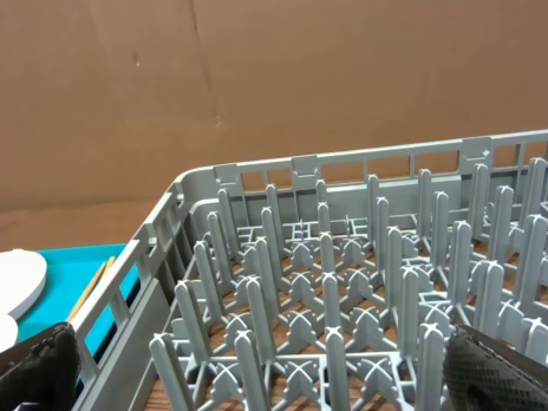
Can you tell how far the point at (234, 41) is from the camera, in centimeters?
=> Around 54.0 centimeters.
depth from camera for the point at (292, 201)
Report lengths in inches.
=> Around 18.8 inches.
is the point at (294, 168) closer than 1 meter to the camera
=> Yes.
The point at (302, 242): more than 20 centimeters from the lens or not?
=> Yes.
